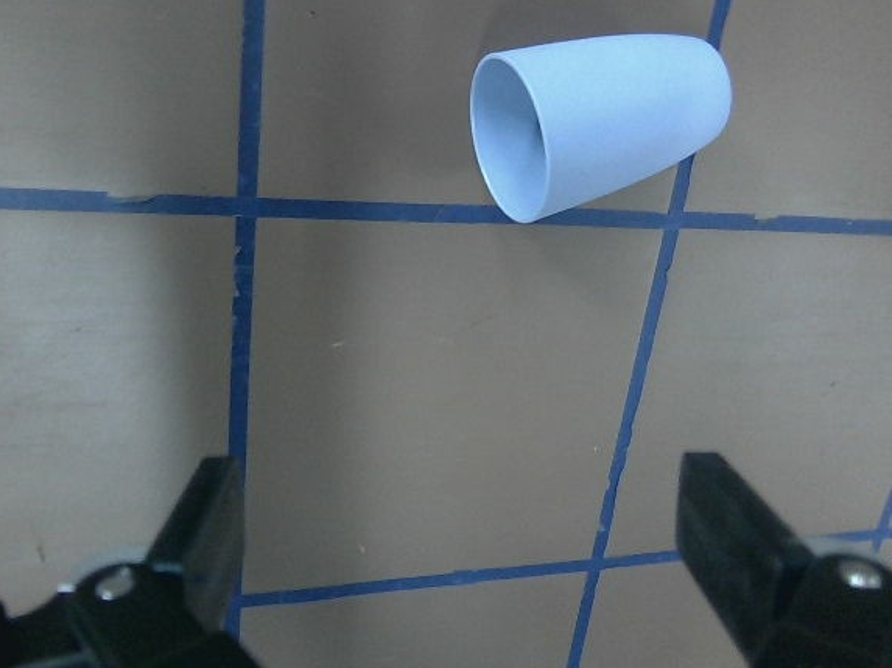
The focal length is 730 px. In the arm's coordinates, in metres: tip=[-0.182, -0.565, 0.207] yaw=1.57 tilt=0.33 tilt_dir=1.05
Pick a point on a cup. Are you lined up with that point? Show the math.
Cup: pixel (575, 119)
Spot straight below the gripper: (309, 216)
Gap right in the picture: about 0.104 m
Gap up in the picture: about 0.050 m
Picture right, in the arm's axes = (cos(yaw), sin(yaw)) = (cos(1.57), sin(1.57)) = (0.001, 1.000)
Picture up, in the arm's axes = (-sin(yaw), cos(yaw)) = (-1.000, 0.001)
Move = gap right * picture right + gap up * picture up = 0.104 * (0.001, 1.000) + 0.050 * (-1.000, 0.001) = (-0.050, 0.104) m
Target = tip + move = (-0.182, -0.565) + (-0.050, 0.104) = (-0.232, -0.461) m
Length of the move = sqrt((-0.050)^2 + 0.104^2) = 0.115 m
Lined up (within 0.02 m)? 0.115 >= 0.02, so no
